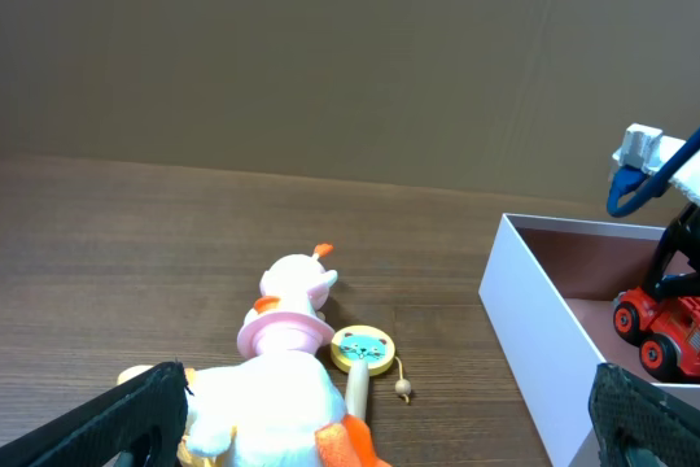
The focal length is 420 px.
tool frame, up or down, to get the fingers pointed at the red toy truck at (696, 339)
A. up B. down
B.
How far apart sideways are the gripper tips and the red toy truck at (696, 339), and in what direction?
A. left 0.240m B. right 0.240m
B.
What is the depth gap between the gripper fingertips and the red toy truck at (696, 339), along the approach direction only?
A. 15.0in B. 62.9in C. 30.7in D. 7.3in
D.
